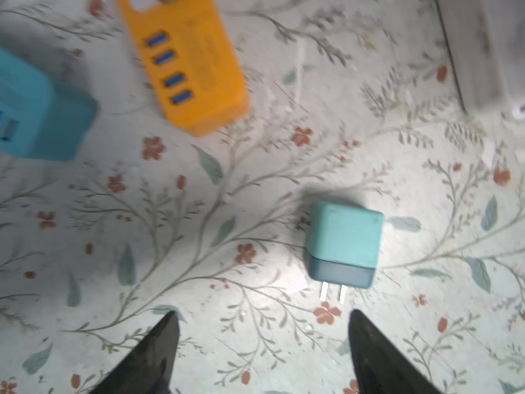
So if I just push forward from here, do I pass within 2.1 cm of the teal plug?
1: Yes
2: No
2
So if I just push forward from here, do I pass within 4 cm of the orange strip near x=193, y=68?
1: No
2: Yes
1
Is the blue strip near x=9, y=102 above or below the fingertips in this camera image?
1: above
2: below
1
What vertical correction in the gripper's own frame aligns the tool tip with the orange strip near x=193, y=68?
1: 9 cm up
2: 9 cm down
1
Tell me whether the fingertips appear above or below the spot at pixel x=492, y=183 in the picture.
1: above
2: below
2
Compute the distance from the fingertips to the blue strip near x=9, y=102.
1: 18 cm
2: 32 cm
1
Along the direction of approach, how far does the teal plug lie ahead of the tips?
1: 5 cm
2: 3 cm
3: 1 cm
1
